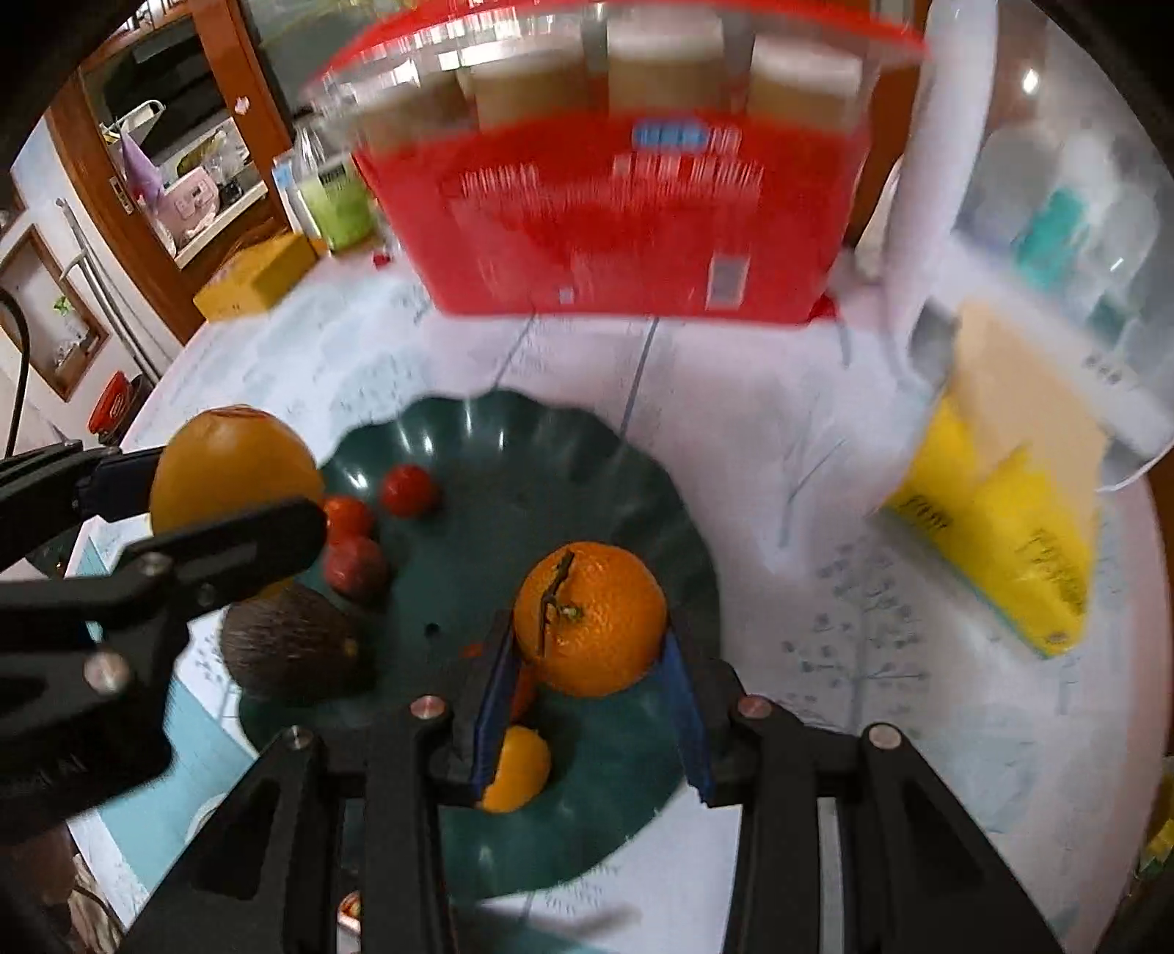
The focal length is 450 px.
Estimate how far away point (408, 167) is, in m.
0.17
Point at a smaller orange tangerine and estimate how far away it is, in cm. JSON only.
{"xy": [591, 621], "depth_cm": 10.1}
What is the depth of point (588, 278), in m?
0.24
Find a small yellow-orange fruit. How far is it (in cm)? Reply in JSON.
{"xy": [518, 767], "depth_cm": 13.7}
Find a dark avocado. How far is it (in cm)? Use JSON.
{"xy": [290, 650], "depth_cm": 14.5}
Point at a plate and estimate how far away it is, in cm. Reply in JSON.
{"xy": [558, 456], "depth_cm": 21.1}
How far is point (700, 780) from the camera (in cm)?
6.9
